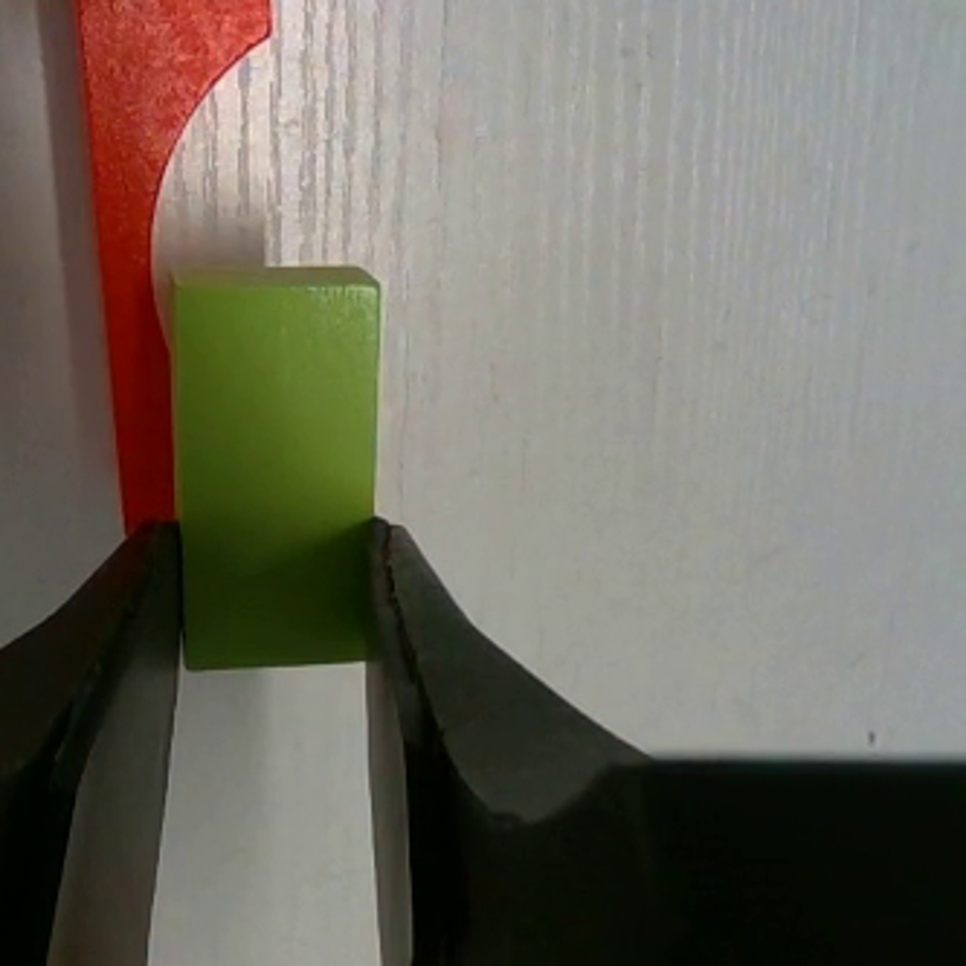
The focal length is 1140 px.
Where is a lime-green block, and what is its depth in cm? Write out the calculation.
Pixel: (277, 346)
Endpoints: (275, 271), (275, 665)
Size in the image = 665 - 271 = 394 px
Physical size ~ 5.1 cm
Depth = focal length * physical size / size in the image = 1140 * 5.1 / 394 = 14.8 cm
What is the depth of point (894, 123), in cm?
19.4
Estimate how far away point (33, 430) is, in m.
0.175
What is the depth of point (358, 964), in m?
0.219
